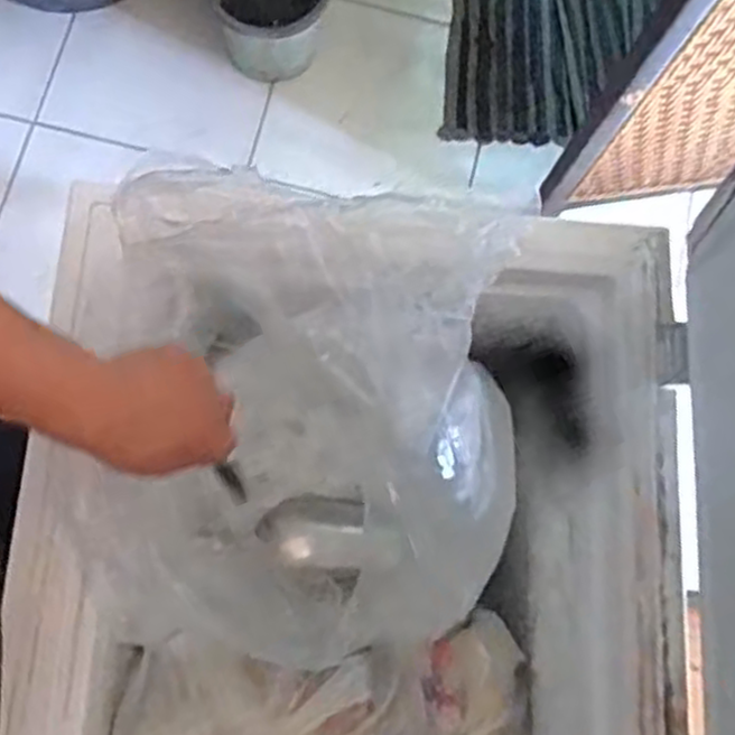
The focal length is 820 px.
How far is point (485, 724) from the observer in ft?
2.131

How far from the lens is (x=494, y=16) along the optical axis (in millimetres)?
1523

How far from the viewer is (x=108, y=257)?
0.597m

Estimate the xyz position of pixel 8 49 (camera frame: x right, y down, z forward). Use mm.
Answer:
(-677, -598, 1479)

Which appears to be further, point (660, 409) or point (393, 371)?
point (660, 409)

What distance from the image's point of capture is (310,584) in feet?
2.056

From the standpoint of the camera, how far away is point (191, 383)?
50.9 centimetres

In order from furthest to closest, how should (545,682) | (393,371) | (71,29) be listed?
(71,29) → (545,682) → (393,371)

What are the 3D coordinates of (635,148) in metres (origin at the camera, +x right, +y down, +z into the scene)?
(0.384, -0.315, 1.166)

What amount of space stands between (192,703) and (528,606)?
0.274 meters

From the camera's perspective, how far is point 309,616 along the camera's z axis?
0.598 metres

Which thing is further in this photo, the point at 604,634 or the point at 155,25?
the point at 155,25

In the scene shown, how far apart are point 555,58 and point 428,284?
1160mm

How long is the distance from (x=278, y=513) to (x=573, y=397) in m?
0.264

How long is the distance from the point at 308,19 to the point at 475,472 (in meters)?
0.982

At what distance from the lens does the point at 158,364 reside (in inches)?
19.77

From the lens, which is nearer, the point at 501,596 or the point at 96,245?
the point at 96,245

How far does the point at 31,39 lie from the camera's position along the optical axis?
147.9cm

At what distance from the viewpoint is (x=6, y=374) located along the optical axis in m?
0.425

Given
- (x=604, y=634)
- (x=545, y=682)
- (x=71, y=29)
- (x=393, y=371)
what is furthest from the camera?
(x=71, y=29)

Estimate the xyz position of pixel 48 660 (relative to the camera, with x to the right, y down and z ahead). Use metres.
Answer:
(-0.212, 0.194, 0.555)

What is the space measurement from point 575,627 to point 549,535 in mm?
75

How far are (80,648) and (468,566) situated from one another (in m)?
0.291
